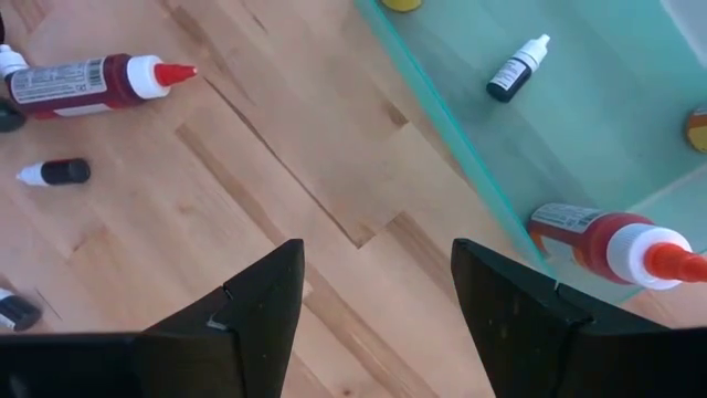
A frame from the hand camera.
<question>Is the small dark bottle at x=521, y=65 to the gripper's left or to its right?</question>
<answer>right</answer>
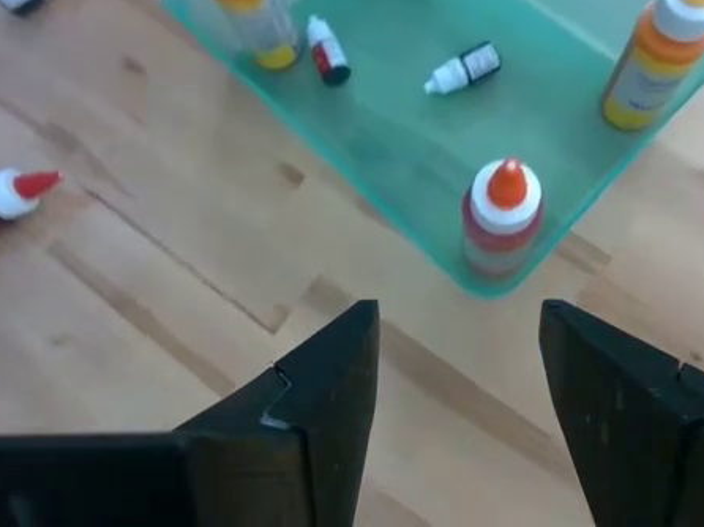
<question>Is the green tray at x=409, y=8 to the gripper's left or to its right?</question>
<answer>left</answer>
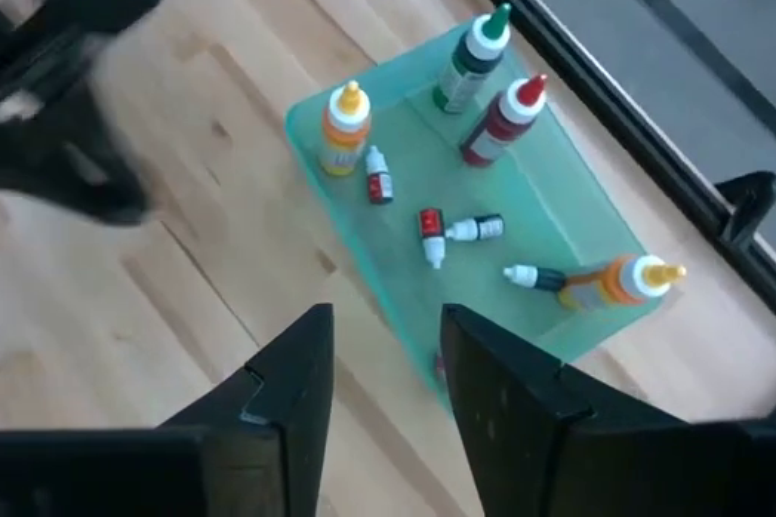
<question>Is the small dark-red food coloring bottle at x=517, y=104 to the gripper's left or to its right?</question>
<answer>right</answer>
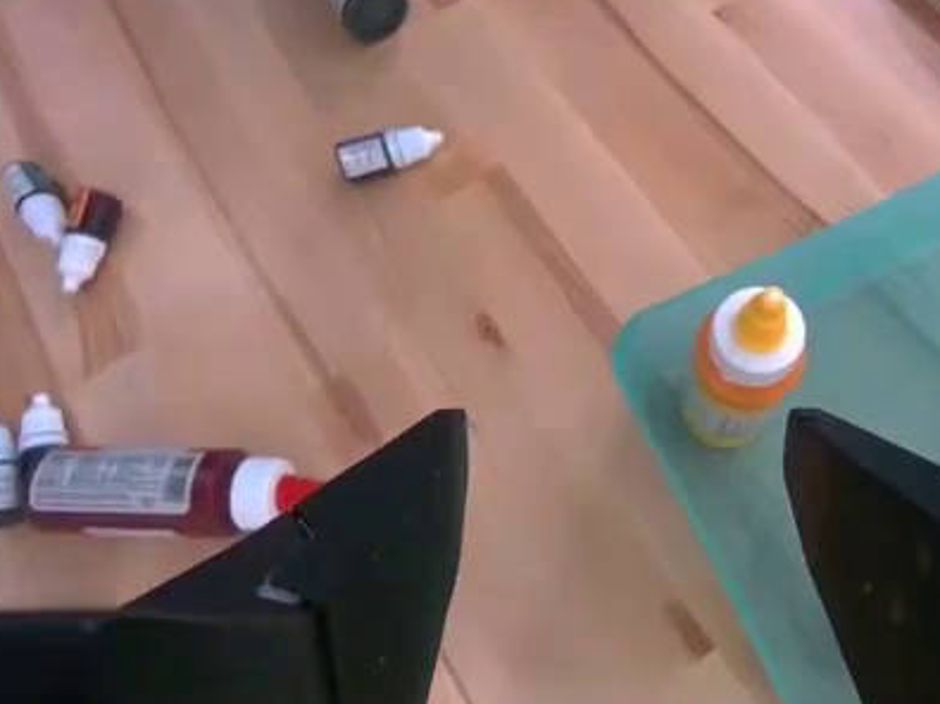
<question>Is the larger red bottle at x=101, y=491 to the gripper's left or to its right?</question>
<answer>left</answer>
